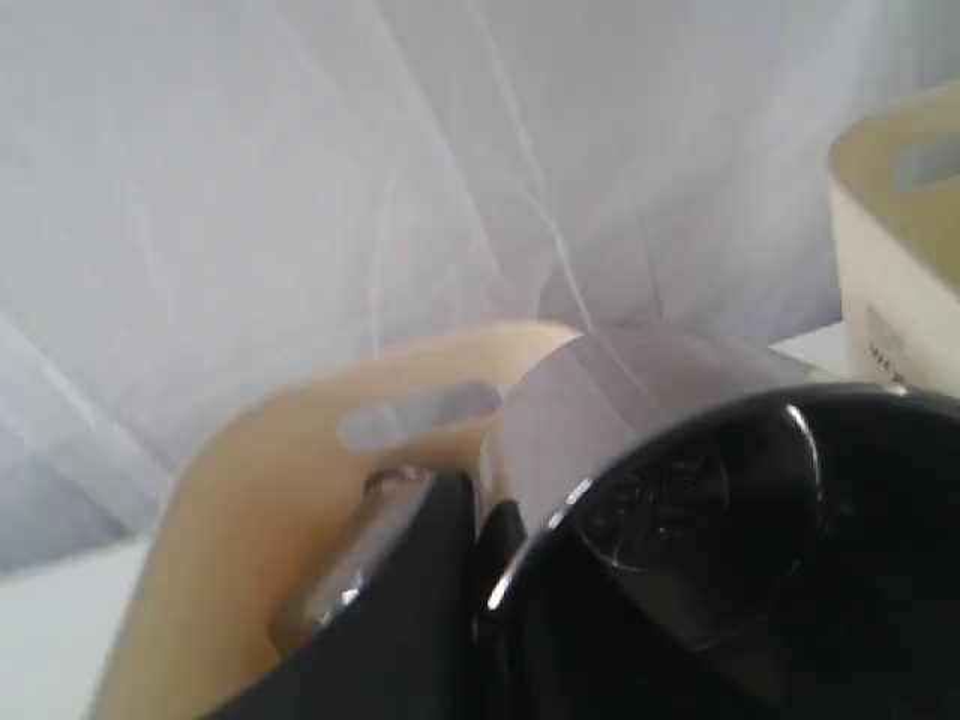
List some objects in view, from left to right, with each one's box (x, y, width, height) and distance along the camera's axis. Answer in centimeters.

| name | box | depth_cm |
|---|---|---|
| beige plastic bin | [93, 322, 485, 398] | 31.2 |
| beige plastic bin | [830, 81, 130, 315] | 29.2 |

